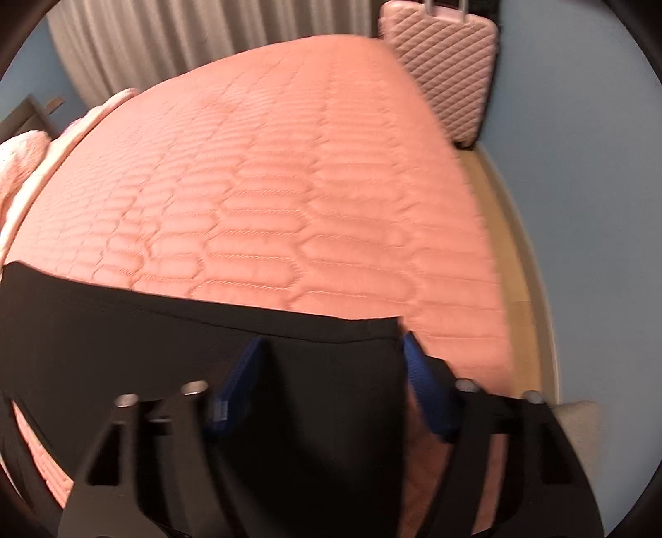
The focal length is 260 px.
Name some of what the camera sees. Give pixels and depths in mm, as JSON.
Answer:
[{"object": "pink suitcase", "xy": [447, 66], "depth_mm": 705}]

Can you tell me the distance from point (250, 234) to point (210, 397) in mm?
111

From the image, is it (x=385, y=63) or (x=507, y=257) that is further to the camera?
(x=507, y=257)

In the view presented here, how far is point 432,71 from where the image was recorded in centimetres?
73.1

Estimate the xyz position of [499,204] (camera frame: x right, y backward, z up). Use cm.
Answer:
(67.7, -82.4, 26.4)

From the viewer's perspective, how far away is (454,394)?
7.1 centimetres

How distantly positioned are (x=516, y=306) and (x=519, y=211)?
13.89 inches

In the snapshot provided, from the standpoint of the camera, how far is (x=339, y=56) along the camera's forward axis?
0.44 metres

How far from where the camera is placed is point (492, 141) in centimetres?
83.8

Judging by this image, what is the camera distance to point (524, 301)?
637 mm

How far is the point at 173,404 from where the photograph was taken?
64mm

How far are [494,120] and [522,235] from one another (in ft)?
1.74

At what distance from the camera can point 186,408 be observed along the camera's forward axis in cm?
6.3

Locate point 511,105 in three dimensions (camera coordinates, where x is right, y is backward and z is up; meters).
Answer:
(0.706, -0.637, 0.636)

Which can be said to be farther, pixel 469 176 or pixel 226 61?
pixel 469 176

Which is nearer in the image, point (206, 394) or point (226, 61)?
point (206, 394)

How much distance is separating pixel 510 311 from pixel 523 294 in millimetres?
89

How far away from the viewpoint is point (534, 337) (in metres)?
0.58
